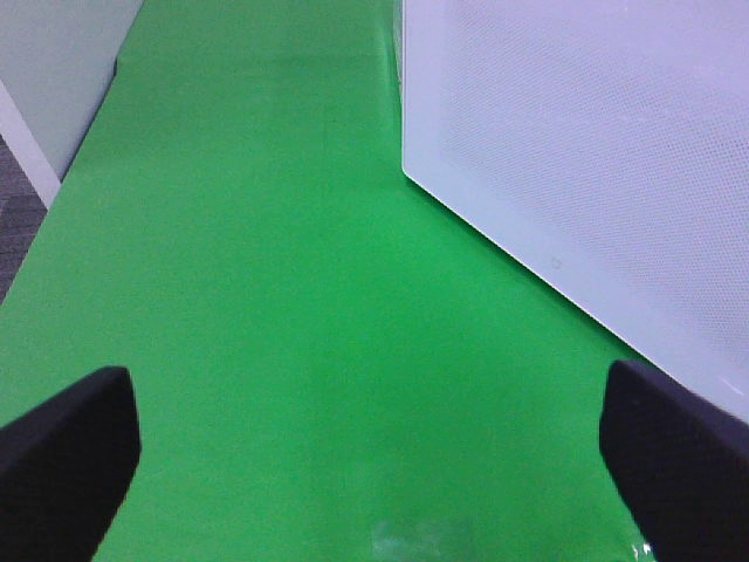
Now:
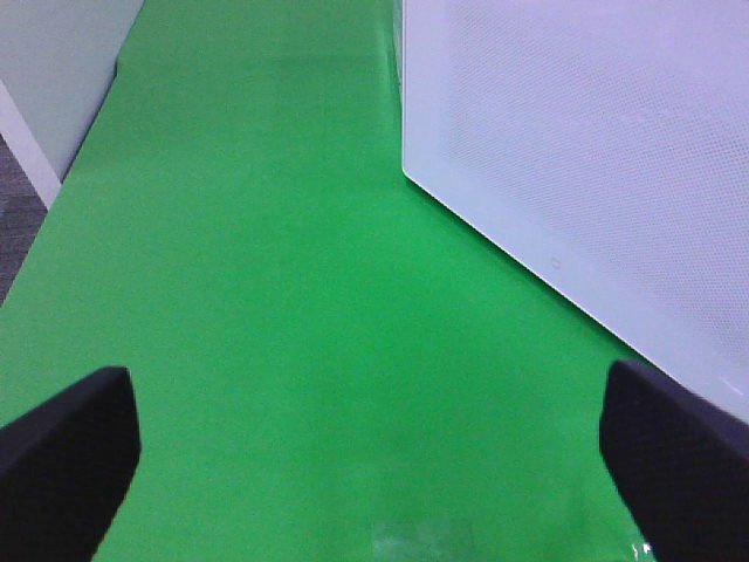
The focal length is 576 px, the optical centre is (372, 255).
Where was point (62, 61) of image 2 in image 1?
[61, 60]
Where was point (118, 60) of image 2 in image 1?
[118, 59]
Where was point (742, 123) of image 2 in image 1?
[743, 123]
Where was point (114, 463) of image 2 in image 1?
on the gripper
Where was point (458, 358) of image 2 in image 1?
[457, 358]
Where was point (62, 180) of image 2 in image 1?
[62, 180]
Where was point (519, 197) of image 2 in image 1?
[519, 196]
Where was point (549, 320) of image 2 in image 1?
[549, 320]
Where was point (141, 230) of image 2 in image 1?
[140, 229]
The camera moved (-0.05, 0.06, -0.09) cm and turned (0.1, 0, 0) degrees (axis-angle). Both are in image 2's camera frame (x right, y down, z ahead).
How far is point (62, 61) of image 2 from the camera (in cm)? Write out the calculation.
Same point in image 1: (61, 60)
Lens distortion: small
Without the rotation = (61, 60) rotated by (-0.1, 0, 0) degrees = (61, 61)
Parallax in x = 61 - 62 = -1 px, too small to triangulate
Estimated depth ≈ 60.1 cm
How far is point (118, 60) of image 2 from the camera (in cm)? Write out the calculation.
Same point in image 1: (118, 59)
Lens distortion: small
Without the rotation = (118, 59) rotated by (-0.1, 0, 0) degrees = (118, 60)
Parallax in x = 118 - 118 = 0 px, too small to triangulate
Estimated depth ≈ 72.9 cm
